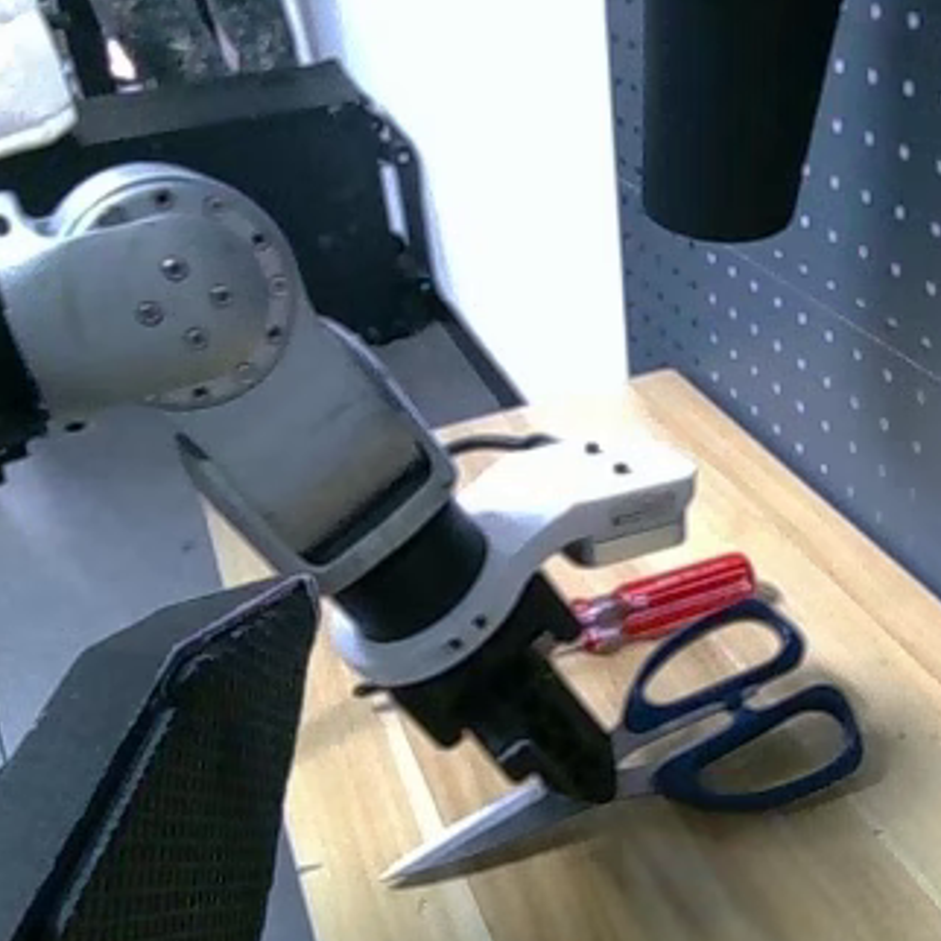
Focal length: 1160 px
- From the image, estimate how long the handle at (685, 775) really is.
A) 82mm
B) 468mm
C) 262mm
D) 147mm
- A
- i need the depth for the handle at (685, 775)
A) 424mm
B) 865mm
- A
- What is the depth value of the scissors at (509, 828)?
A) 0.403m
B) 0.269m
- A
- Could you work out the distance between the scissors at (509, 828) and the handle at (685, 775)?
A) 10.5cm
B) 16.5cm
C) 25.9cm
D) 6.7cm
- D
